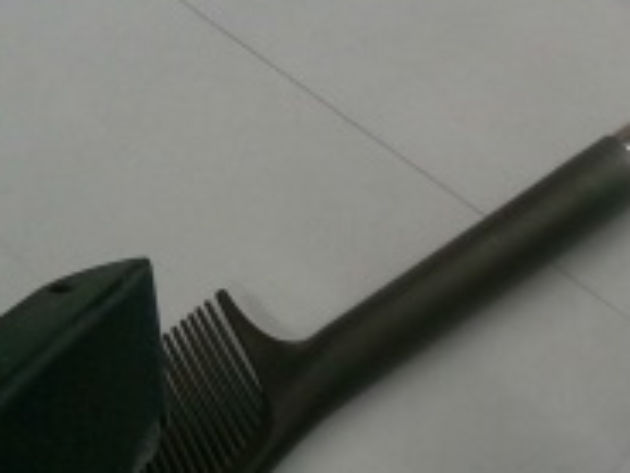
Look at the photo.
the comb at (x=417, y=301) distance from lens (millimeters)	179
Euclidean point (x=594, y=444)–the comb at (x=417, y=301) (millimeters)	54
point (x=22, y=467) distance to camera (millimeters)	70
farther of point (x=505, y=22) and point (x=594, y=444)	point (x=505, y=22)
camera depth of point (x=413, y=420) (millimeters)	181
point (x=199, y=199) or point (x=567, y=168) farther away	point (x=199, y=199)
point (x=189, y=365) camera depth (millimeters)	198
